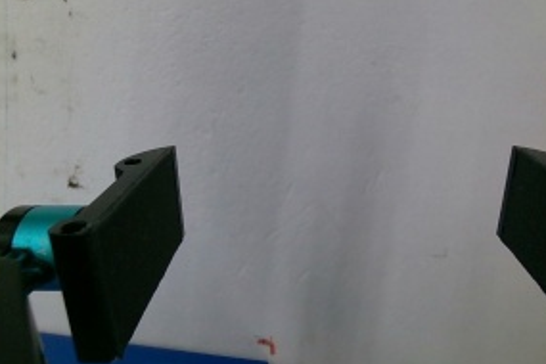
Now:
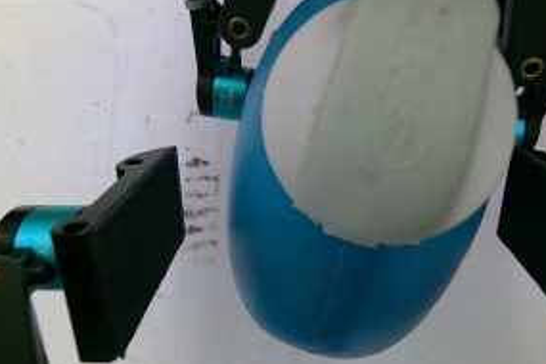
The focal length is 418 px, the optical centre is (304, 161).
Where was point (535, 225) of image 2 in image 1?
on the gripper
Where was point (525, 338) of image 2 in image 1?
[538, 77]
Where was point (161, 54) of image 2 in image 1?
out of view
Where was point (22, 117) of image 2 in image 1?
out of view
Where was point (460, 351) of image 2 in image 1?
[449, 91]
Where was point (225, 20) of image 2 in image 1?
out of view
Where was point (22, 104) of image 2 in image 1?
out of view
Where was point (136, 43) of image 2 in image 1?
out of view
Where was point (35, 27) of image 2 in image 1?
out of view
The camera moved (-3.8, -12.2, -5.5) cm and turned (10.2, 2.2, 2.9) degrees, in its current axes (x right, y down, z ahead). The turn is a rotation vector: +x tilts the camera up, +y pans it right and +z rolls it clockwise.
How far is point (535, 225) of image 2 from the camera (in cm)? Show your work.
In image 1: it moves with the camera, so can't triangulate
Depth by eye ~ 9.2 cm
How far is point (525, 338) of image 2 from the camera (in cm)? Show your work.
In image 1: (538, 77)
Lens distortion: small
Corrected for the turn = (538, 77) rotated by (-10.2, -2.2, -2.9) degrees = (510, 143)
Parallax in y = 143 - 338 = -195 px
Pixels from centre = 143 - 161 = -18 px
Depth = (focal length * move down - pixels from centre * move ahead) / parallax = (418 * (-12.2) - (-18) * (-5.5)) / (-195) = (-5099.6 - 99) / (-195) = -5198.6 / (-195) = 26.7 cm
